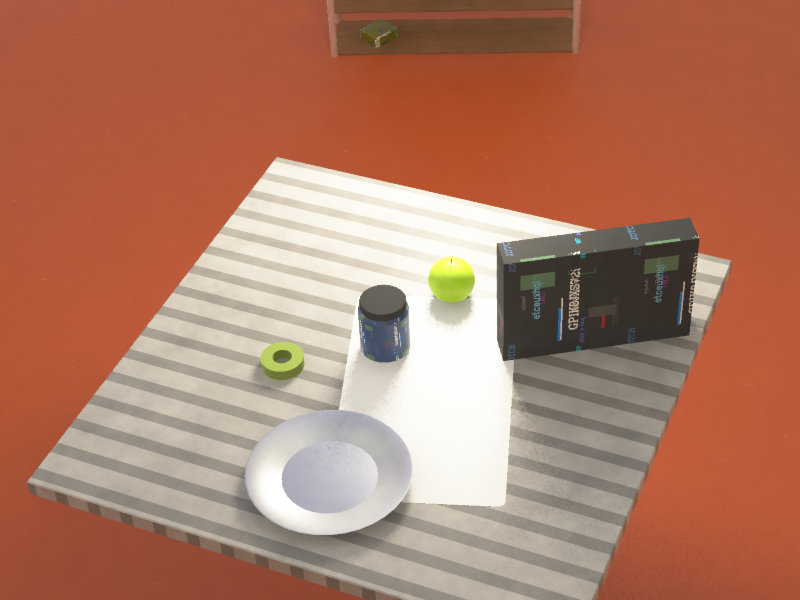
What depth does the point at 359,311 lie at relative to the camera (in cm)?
267.5

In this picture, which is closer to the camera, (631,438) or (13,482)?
(631,438)

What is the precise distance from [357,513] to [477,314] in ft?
1.58

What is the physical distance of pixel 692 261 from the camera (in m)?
2.62

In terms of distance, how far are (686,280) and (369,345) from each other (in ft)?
1.70

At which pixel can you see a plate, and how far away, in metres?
(329, 472), 2.532 metres

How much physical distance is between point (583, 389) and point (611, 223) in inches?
58.34

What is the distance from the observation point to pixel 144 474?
2.55 m

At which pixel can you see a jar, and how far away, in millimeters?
(384,323), 2651 millimeters

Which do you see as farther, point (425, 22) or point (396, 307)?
point (425, 22)

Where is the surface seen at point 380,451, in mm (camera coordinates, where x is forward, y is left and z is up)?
(2554, 30, -233)

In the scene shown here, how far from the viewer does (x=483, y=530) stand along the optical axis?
244.1 cm

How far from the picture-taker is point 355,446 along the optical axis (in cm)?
257.0

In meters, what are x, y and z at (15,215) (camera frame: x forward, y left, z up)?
(4.190, 0.969, 0.213)

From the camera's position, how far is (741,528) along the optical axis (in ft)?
10.97

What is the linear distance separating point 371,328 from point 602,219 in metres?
1.55

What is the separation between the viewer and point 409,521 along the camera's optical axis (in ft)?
8.07

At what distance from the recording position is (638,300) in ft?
8.73
